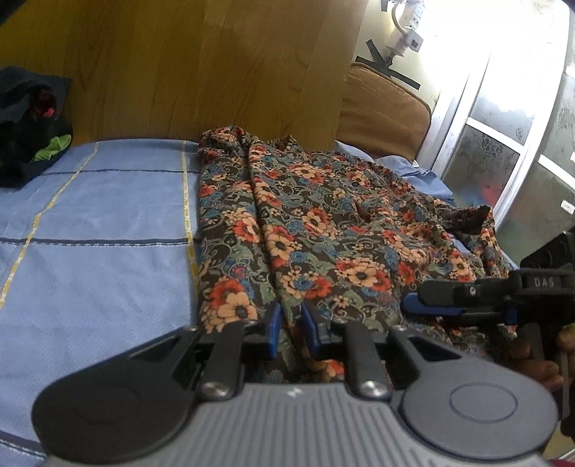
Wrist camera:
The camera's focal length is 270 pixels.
Report the depth difference of the brown cushion @ (x=384, y=111) with respect to the blue checked bedsheet @ (x=100, y=223). Roughly is fine. Tell me briefly. 36 cm behind.
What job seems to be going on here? Someone seems to be folding or arranging a piece of clothing with a gripper.
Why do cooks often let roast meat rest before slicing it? Resting helps the meat hold on to its juices when it is cut.
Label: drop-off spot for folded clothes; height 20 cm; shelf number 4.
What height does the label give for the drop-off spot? The label gives a height of 20 cm.
whats closer to the camera the floral garment @ (x=316, y=230) or the wooden headboard @ (x=201, y=64)
Tell me briefly. The floral garment is nearer.
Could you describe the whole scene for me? A dark garment with orange and red flowers is spread over a bed with a blue checked sheet. Behind it is a brown headboard, with a dark bundle at the left and a window at the right. Black gripper parts show along the bottom and right edges.
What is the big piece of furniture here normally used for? Sleeping and resting
